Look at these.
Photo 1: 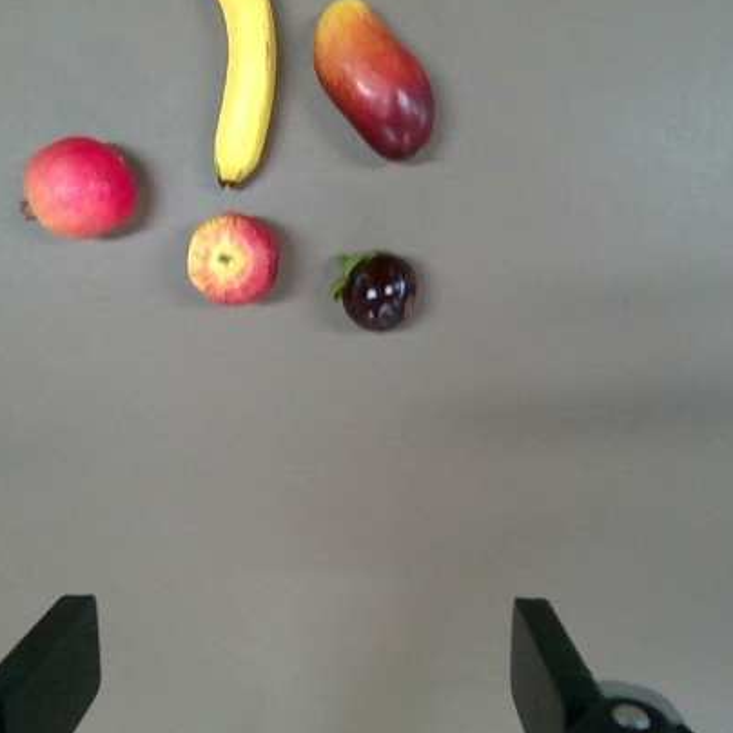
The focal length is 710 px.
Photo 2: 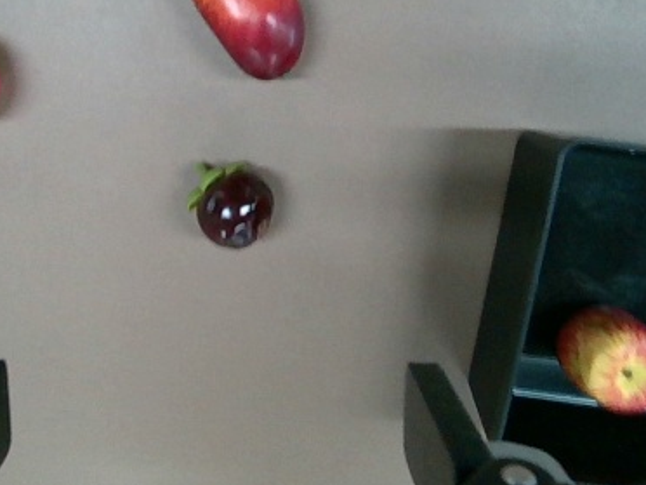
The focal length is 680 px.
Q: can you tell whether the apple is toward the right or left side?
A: Right.
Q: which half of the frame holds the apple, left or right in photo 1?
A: Left.
